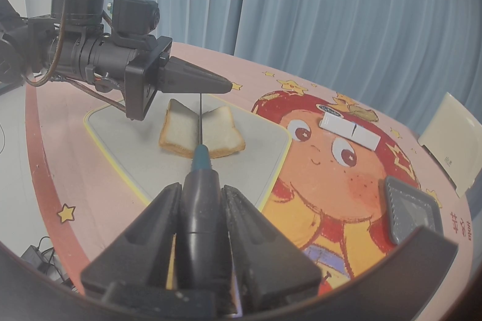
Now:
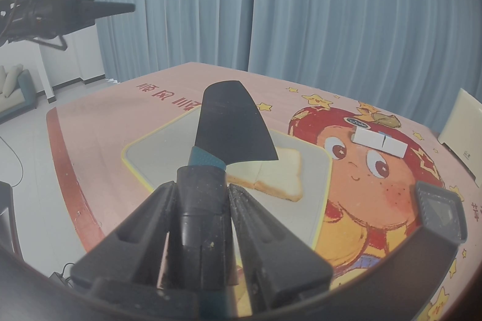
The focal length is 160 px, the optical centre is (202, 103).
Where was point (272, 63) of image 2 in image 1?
[259, 51]
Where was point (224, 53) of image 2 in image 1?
[212, 37]
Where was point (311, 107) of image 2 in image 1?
[284, 91]
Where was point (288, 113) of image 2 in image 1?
[257, 93]
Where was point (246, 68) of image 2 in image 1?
[232, 53]
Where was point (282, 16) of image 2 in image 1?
[272, 4]
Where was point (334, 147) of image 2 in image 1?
[298, 129]
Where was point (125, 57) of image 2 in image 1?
hidden
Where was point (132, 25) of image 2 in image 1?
hidden
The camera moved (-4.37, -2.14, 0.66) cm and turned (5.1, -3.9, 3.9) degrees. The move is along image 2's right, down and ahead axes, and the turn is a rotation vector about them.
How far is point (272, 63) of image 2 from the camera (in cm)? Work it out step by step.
Same point in image 1: (259, 51)
Lens distortion: small
Without the rotation = (259, 51) rotated by (-5.1, 3.9, -3.9) degrees = (267, 61)
Shift in x = 267 - 272 = -5 px, too small to triangulate
Depth by eye ≈ 95.4 cm
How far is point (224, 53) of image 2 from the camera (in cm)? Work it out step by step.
Same point in image 1: (212, 37)
Lens distortion: small
Without the rotation = (212, 37) rotated by (-5.1, 3.9, -3.9) degrees = (219, 52)
Shift in x = 219 - 224 = -5 px, too small to triangulate
Depth by eye ≈ 115.8 cm
